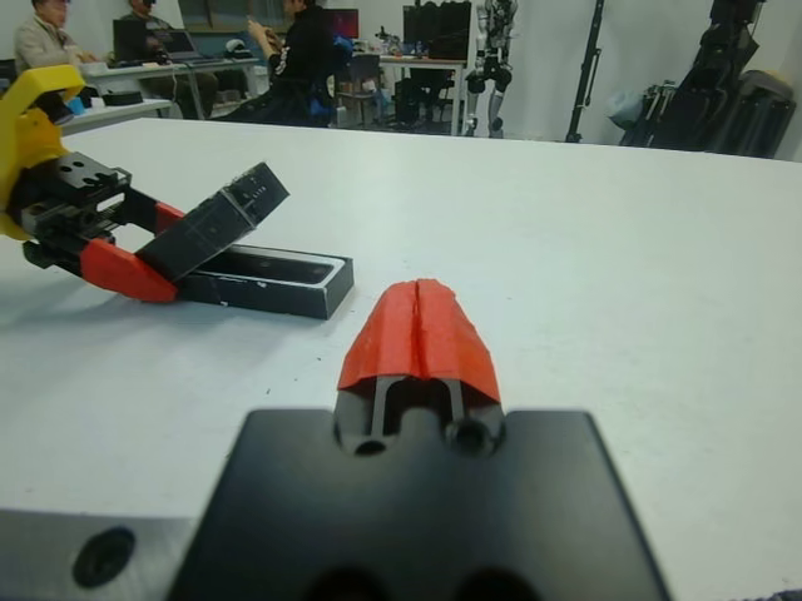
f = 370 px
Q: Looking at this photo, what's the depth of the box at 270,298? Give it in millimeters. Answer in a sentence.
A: Measured from the camera, the box at 270,298 is 229 mm away.
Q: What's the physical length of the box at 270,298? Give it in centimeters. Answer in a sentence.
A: Measured end to end, the box at 270,298 is approximately 9.5 cm.
